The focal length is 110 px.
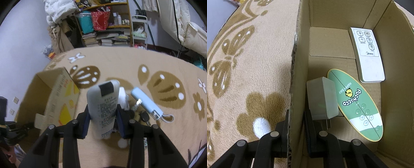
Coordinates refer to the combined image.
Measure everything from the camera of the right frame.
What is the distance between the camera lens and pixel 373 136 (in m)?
0.142

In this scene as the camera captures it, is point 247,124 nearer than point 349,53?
Yes

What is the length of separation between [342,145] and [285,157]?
0.043 metres

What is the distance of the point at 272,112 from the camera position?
0.162 metres

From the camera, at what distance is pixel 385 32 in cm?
14.4

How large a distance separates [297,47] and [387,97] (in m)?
0.167

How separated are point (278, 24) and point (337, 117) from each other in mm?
223

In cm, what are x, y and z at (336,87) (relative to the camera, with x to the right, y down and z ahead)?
(4.0, 0.5, 16.5)

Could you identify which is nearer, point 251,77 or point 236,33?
point 251,77

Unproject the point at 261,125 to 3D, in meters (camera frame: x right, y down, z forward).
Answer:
(-0.079, 0.068, 0.157)

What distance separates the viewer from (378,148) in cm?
14.0

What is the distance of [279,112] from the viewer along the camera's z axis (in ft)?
0.532

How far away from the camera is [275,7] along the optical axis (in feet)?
0.764

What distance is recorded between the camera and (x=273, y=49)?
193 millimetres

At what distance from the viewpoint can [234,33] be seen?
229 mm

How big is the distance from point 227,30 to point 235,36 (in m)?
0.068

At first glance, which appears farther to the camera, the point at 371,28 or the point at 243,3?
the point at 243,3
